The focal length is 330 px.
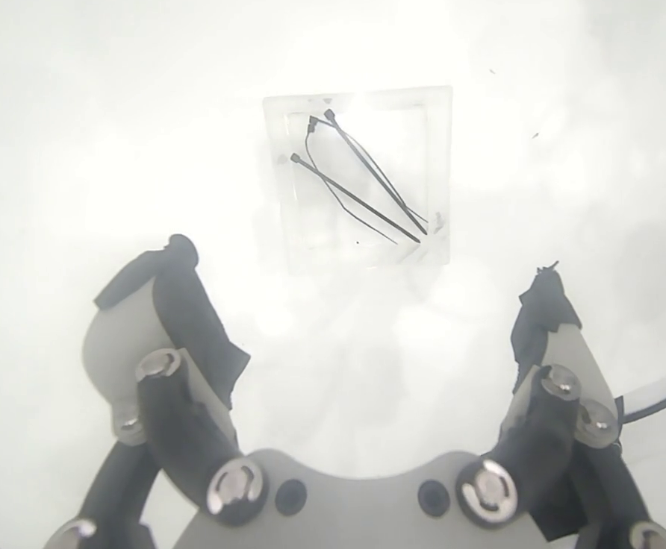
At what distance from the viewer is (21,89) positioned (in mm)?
206

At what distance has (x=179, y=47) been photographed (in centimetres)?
19.2

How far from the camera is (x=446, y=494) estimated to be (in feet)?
0.19

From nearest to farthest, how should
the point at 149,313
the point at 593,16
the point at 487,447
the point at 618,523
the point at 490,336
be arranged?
the point at 618,523 < the point at 149,313 < the point at 593,16 < the point at 490,336 < the point at 487,447

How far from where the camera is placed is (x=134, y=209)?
0.744 feet

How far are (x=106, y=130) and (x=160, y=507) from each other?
0.31 meters

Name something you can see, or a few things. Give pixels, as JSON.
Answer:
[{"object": "small clear square tray", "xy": [437, 168]}]

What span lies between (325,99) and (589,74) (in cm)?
15.9

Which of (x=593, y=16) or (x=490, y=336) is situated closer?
(x=593, y=16)

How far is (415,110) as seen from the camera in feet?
0.64

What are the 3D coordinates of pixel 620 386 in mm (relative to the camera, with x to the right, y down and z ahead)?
(239, 93, 254)

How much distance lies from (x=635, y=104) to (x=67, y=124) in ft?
1.13

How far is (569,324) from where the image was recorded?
0.09 m

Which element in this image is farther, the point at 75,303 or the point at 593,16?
the point at 75,303

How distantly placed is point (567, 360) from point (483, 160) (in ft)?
0.51

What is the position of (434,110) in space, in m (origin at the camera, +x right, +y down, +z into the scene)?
(0.063, -0.100, 0.193)

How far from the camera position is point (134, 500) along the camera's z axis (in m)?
0.08

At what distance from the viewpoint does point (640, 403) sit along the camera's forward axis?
3.407ft
